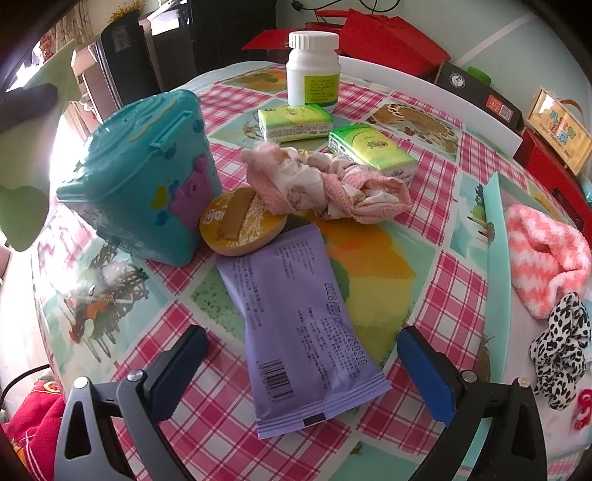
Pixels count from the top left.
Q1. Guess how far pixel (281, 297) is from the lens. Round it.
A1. 11 cm

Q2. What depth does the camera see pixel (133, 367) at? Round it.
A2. 10 cm

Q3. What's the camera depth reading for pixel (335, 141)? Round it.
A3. 16 cm

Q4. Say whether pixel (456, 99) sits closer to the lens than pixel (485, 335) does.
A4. no

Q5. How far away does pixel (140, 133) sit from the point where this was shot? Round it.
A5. 6 cm

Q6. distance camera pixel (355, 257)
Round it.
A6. 13 cm

